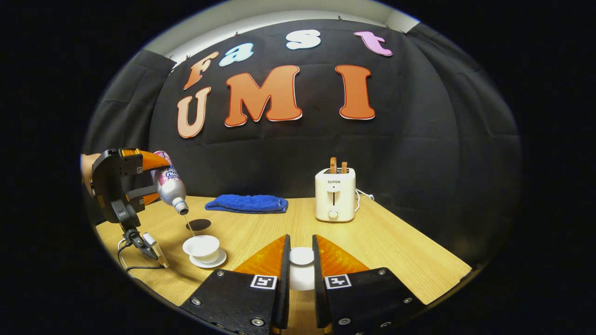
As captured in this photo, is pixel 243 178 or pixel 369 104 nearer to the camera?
pixel 369 104

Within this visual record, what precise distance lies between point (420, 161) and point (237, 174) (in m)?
0.844

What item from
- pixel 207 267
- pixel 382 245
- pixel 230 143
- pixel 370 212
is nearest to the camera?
pixel 207 267

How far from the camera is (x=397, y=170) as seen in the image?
540mm

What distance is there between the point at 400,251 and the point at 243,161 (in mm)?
691

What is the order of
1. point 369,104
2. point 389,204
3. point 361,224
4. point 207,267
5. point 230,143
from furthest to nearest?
point 230,143
point 389,204
point 369,104
point 361,224
point 207,267

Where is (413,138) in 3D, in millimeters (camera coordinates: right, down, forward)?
(483, -156, 483)

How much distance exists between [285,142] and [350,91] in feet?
1.212

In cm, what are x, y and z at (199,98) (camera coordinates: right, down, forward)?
(-58.6, -48.1, 62.7)

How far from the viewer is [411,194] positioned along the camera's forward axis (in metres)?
0.520

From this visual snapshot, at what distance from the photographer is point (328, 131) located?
1.884ft

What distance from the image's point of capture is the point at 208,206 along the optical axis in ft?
1.846

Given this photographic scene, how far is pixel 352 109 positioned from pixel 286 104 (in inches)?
10.87

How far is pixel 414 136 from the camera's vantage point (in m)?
0.478

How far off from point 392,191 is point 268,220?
53.5 cm

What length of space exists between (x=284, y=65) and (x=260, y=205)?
723 millimetres

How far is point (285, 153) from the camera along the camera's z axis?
62.5 centimetres

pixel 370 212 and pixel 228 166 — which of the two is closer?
pixel 370 212

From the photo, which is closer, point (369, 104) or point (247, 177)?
point (369, 104)

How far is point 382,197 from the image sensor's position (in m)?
0.592

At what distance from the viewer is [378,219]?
379 millimetres

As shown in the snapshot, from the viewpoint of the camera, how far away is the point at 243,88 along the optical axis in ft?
1.915

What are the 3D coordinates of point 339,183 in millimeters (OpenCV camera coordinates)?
(108, 37, 386)
